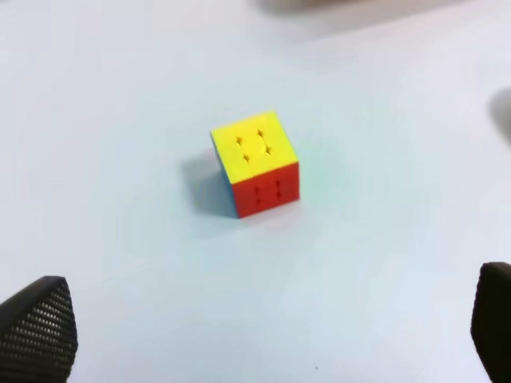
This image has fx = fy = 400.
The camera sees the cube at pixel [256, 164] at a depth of 36.2 cm.
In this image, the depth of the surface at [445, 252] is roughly 37.1 cm.
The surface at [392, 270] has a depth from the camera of 36.2 cm.
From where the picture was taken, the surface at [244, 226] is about 39.8 cm away.
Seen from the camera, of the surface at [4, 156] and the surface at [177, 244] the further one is the surface at [4, 156].
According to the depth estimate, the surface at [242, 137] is 37.8 cm from the camera.
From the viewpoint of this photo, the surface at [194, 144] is 47.2 cm away.
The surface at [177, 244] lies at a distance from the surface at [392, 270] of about 20.2 cm.
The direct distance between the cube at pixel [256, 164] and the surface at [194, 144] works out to 13.5 cm.
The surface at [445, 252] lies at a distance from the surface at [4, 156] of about 47.9 cm.
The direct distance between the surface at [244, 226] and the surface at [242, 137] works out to 9.0 cm.
